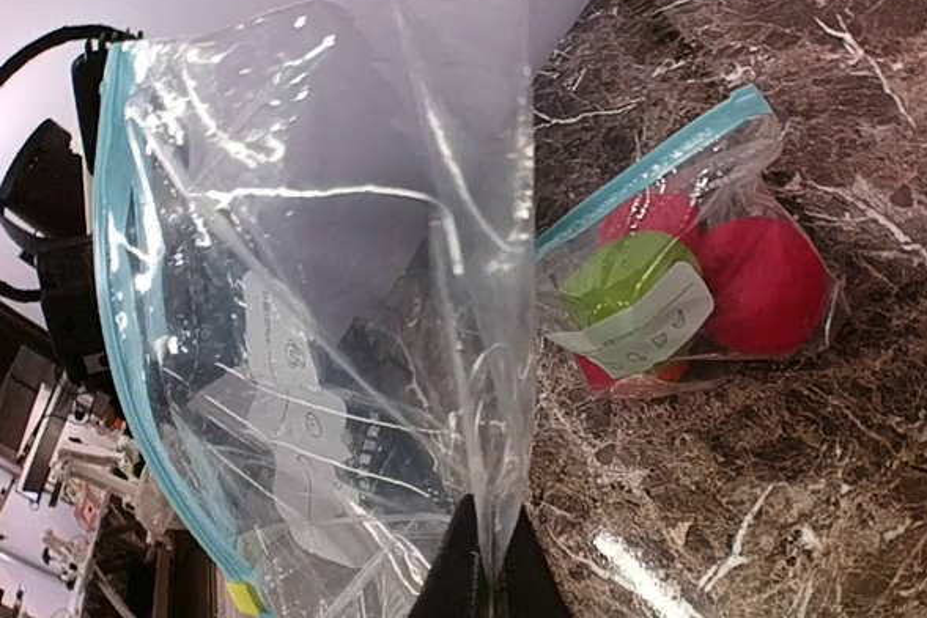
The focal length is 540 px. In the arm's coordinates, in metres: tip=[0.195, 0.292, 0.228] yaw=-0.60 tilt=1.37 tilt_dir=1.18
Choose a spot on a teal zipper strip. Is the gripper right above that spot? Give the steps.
Teal zipper strip: pixel (746, 103)
Where the gripper would land: (811, 578)
Offset right in the picture ≈ 0.080 m, ignoring height (the point only appears left of the landing spot because of the viewpoint)
Offset up in the picture ≈ 0.154 m
Picture right, in the arm's axes = (cos(yaw), sin(yaw)) = (cos(-0.60), sin(-0.60)) = (0.825, -0.565)
Picture up, in the arm's axes = (-sin(yaw), cos(yaw)) = (0.565, 0.825)
Move = offset right · picture right + offset up · picture up = 0.080 · (0.825, -0.565) + 0.154 · (0.565, 0.825) = (0.153, 0.082) m
New position = tip + move = (0.195, 0.292) + (0.153, 0.082) = (0.348, 0.374) m
Distance to move = √(0.153² + 0.082²) = 0.174 m
Lined up (within 0.02 m)? 0.174 ≥ 0.02, so no
